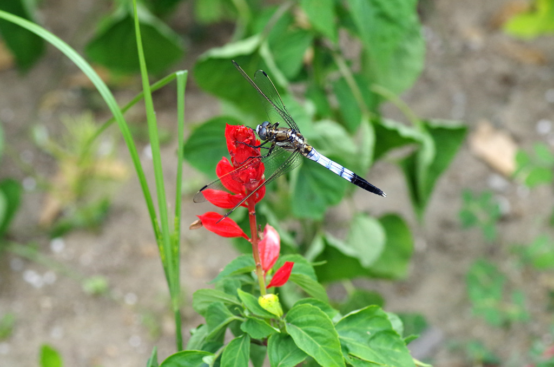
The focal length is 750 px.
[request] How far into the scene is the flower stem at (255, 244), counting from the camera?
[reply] Close to 25.0 centimetres.
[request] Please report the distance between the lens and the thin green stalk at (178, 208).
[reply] Roughly 26.7 centimetres from the viewpoint.
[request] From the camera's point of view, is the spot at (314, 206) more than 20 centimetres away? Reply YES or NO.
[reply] YES
